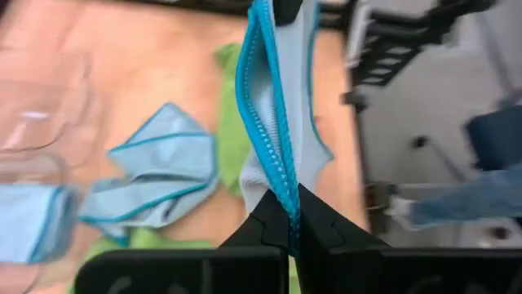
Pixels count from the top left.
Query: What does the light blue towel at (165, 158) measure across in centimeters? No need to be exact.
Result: 22 centimetres
